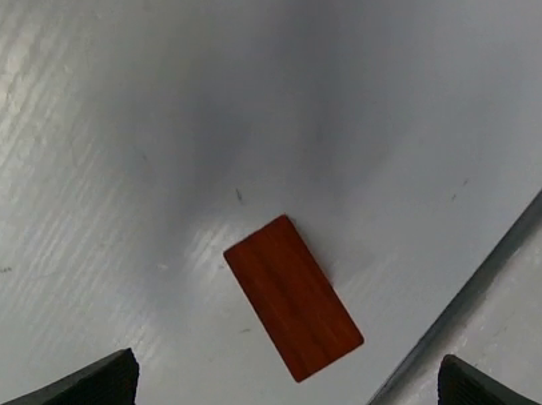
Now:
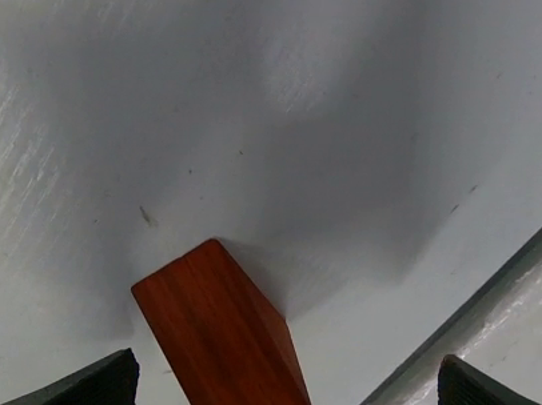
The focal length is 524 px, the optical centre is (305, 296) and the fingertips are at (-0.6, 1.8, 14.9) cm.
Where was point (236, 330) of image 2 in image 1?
[302, 276]
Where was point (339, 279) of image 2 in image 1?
[372, 252]
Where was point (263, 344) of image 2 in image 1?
[323, 286]
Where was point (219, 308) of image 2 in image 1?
[289, 262]
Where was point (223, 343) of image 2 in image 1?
[293, 285]
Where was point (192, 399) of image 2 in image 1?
[270, 330]
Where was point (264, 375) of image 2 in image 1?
[324, 306]
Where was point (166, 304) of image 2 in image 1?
[250, 262]
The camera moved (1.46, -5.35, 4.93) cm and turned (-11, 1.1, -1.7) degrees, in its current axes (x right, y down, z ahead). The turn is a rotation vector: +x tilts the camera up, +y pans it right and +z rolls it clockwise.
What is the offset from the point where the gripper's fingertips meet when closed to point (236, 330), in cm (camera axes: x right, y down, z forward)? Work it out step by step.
In image 1: (302, 276)
Lens distortion: small
Without the rotation = (302, 276) rotated by (11, -1.1, 1.7) degrees = (294, 173)
Parallax in y = 173 - 330 = -157 px
Pixels from centre = 173 - 296 = -123 px
Depth = (focal length × move down - pixels from centre × move ahead) / parallax = (524 × (-5.35) - (-123) × 4.93) / (-157) = (-2803.4 - (-606.39)) / (-157) = -2197.01 / (-157) = 14.0 cm
Right of the camera = (x - centre x) × depth / focal length = (236 - 305) × 14.0 / 524 = -1.8 cm
Down from the camera = (y - centre y) × depth / focal length = (330 - 296) × 14.0 / 524 = 0.9 cm
From the fingertips = (right, down, depth) - fingertips = (-1.8, 0.9, 14.0) - (-0.6, 1.8, 14.9) = (-1.2, -0.9, -0.9) cm
Between the fingers? maybe
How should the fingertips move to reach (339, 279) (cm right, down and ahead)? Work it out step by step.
In image 1: (372, 252)
Lens distortion: small
Without the rotation = (372, 252) rotated by (11, -1.1, 1.7) degrees = (367, 150)
Parallax in y = 150 - 279 = -129 px
Pixels from centre = 150 - 296 = -146 px
Depth = (focal length × move down - pixels from centre × move ahead) / parallax = (524 × (-5.35) - (-146) × 4.93) / (-129) = (-2803.4 - (-719.78)) / (-129) = -2083.62 / (-129) = 16.2 cm
Right of the camera = (x - centre x) × depth / focal length = (339 - 305) × 16.2 / 524 = 1.1 cm
Down from the camera = (y - centre y) × depth / focal length = (279 - 296) × 16.2 / 524 = -0.5 cm
From the fingertips = (right, down, depth) - fingertips = (1.1, -0.5, 16.2) - (-0.6, 1.8, 14.9) = (1.7, -2.3, 1.3) cm
Between the fingers? no
